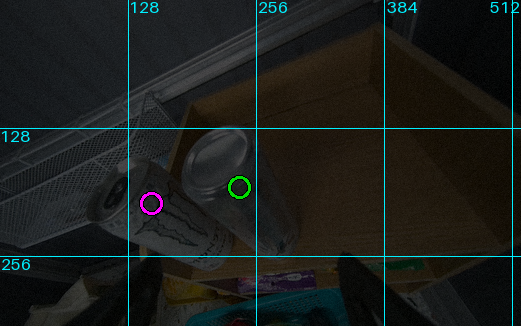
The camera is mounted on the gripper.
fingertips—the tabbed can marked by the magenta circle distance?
8.3 cm
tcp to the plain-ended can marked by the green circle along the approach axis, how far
2.7 cm
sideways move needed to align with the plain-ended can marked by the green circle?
0.6 cm left
